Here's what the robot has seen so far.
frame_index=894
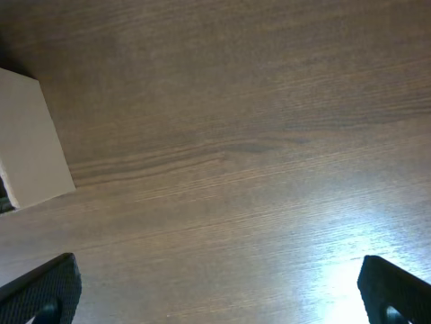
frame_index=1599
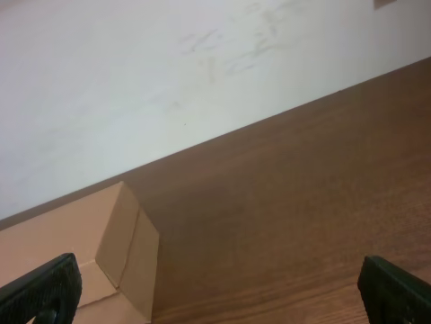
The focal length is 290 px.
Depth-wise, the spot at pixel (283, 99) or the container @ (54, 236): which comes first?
the container @ (54, 236)

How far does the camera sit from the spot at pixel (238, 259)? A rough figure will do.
roughly 33 cm

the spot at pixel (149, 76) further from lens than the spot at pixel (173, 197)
yes

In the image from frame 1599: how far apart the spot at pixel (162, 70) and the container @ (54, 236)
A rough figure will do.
roughly 37 cm

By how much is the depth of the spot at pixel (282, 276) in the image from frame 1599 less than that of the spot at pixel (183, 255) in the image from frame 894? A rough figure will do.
7 cm

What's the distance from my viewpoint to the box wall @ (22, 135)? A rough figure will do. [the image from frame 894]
roughly 29 cm

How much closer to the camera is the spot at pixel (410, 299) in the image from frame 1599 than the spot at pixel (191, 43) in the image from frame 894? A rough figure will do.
27 cm

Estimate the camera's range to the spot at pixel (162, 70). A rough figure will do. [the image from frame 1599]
roughly 57 cm

